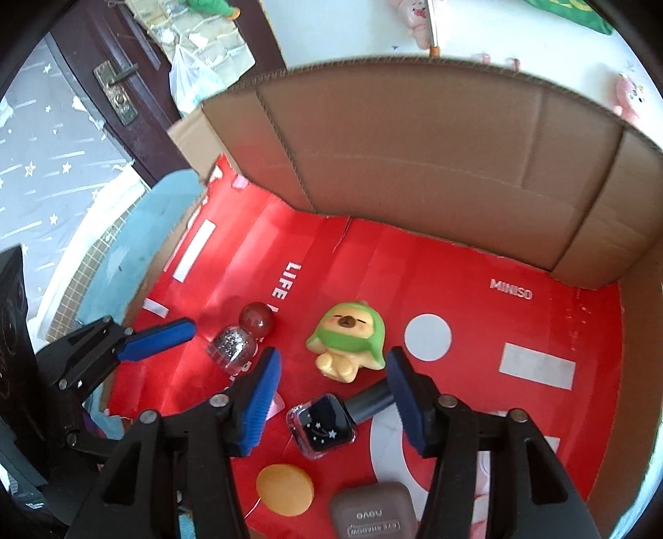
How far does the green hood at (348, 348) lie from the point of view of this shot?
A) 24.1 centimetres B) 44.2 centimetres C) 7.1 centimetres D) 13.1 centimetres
D
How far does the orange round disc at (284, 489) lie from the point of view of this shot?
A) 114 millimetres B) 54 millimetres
A
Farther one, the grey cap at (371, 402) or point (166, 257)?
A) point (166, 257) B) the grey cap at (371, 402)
A
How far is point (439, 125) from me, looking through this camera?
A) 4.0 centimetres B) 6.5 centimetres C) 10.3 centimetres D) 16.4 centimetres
C
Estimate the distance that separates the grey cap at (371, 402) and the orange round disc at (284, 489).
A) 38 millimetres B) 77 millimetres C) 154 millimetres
B
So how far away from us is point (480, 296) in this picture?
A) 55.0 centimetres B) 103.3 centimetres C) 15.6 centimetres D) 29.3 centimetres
C
